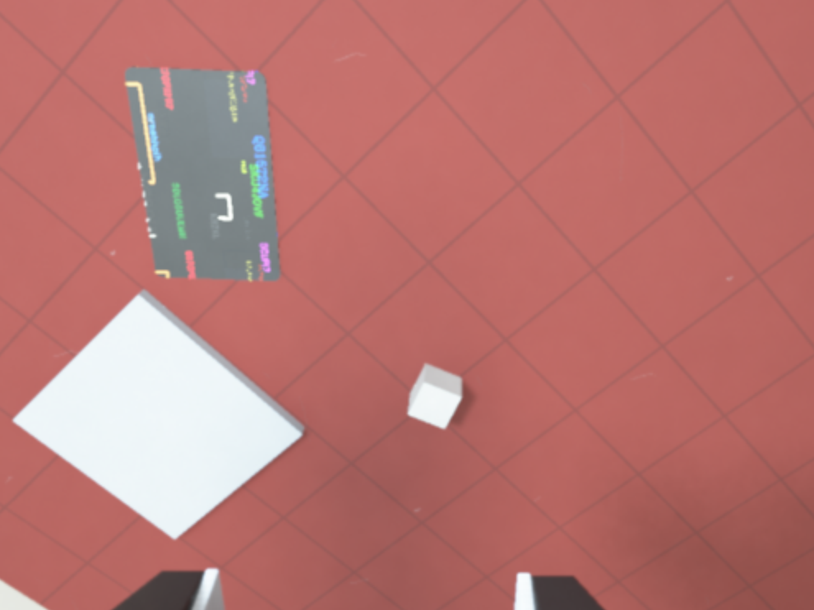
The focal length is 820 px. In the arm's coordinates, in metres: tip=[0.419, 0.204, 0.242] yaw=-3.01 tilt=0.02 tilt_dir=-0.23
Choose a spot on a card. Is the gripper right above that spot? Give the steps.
Card: pixel (206, 171)
Spot straight below the gripper: (426, 175)
Error right in the image ≈ -0.089 m
Error up in the image ≈ 0.000 m
Image right, in the arm's axes = (cos(yaw), sin(yaw)) = (cos(-3.01), sin(-3.01)) = (-0.991, -0.131)
Image up, in the arm's axes = (-sin(yaw), cos(yaw)) = (0.131, -0.991)
Move = error right × image right + error up × image up = -0.089 × (-0.991, -0.131) + 0.000 × (0.131, -0.991) = (0.088, 0.012) m
Target = tip + move = (0.419, 0.204) + (0.088, 0.012) = (0.507, 0.216) m
Length of the move = √(0.088² + 0.012²) = 0.089 m
Lined up (within 0.02 m)? 0.089 ≥ 0.02, so no
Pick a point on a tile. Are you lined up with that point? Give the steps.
Tile: pixel (160, 418)
Spot straight below the gripper: (426, 175)
Error right in the image ≈ -0.123 m
Error up in the image ≈ -0.116 m
Image right, in the arm's axes = (cos(yaw), sin(yaw)) = (cos(-3.01), sin(-3.01)) = (-0.991, -0.131)
Image up, in the arm's axes = (-sin(yaw), cos(yaw)) = (0.131, -0.991)
Move = error right × image right + error up × image up = -0.123 × (-0.991, -0.131) + (-0.116) × (0.131, -0.991) = (0.107, 0.131) m
Target = tip + move = (0.419, 0.204) + (0.107, 0.131) = (0.526, 0.335) m
Length of the move = √(0.107² + 0.131²) = 0.169 m
Lined up (within 0.02 m)? 0.169 ≥ 0.02, so no
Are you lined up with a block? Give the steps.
Block: pixel (434, 395)
Spot straight below the gripper: (426, 175)
Error right in the image ≈ 0.006 m
Error up in the image ≈ -0.094 m
Image right, in the arm's axes = (cos(yaw), sin(yaw)) = (cos(-3.01), sin(-3.01)) = (-0.991, -0.131)
Image up, in the arm's axes = (-sin(yaw), cos(yaw)) = (0.131, -0.991)
Move = error right × image right + error up × image up = 0.006 × (-0.991, -0.131) + (-0.094) × (0.131, -0.991) = (-0.018, 0.092) m
Target = tip + move = (0.419, 0.204) + (-0.018, 0.092) = (0.401, 0.296) m
Length of the move = √((-0.018)² + 0.092²) = 0.094 m
Lined up (within 0.02 m)? 0.094 ≥ 0.02, so no
